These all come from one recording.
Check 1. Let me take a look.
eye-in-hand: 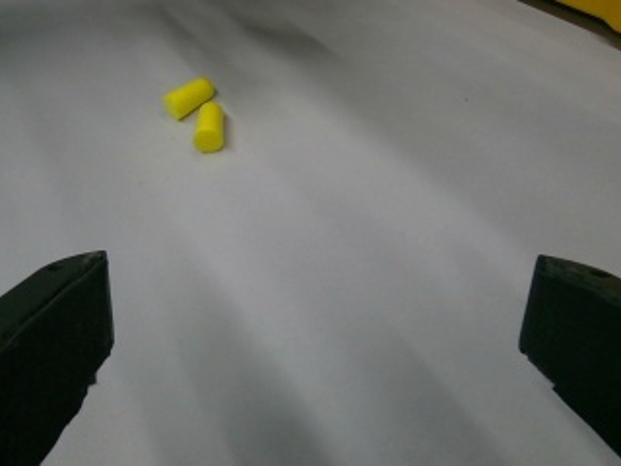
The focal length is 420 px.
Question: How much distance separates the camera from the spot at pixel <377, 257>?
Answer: about 14.9cm

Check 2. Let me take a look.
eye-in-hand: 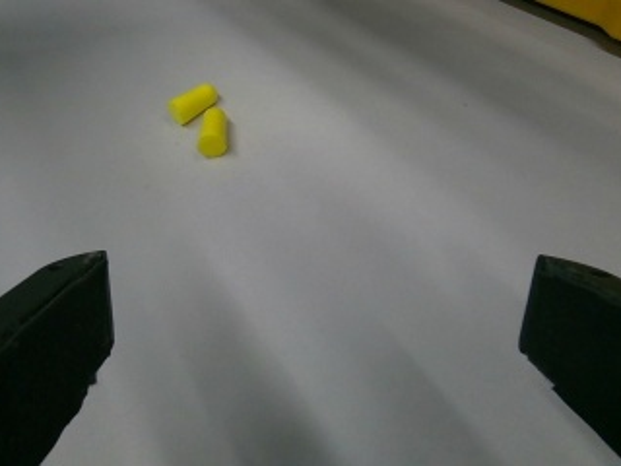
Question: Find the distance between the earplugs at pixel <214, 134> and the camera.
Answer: about 17.9cm

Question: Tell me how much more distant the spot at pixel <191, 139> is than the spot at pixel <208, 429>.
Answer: about 7.3cm

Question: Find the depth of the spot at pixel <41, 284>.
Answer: about 6.6cm

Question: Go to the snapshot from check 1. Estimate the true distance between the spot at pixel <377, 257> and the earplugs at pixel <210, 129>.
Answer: about 8.8cm

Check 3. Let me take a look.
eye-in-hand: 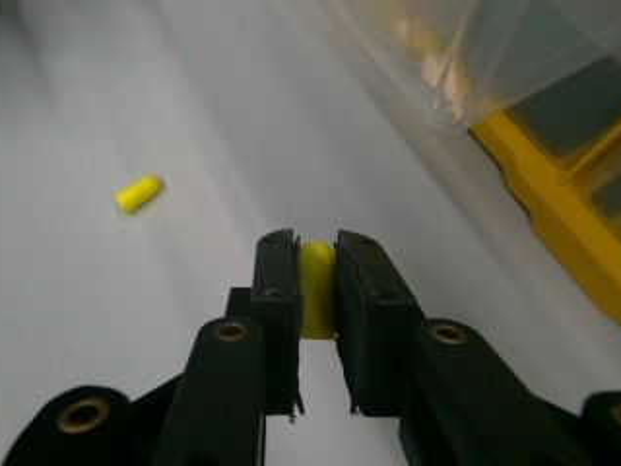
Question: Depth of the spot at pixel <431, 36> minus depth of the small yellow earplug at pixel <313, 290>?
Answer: about 13.4cm

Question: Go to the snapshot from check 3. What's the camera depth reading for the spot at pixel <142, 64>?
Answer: about 26.7cm

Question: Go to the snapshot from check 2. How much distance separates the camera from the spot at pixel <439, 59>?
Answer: about 21.5cm

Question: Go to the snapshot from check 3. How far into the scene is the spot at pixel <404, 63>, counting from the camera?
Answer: about 25.6cm

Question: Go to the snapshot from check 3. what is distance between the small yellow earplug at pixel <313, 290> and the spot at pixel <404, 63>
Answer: about 20.8cm

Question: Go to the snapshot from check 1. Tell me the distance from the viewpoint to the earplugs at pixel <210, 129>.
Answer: about 17.6cm

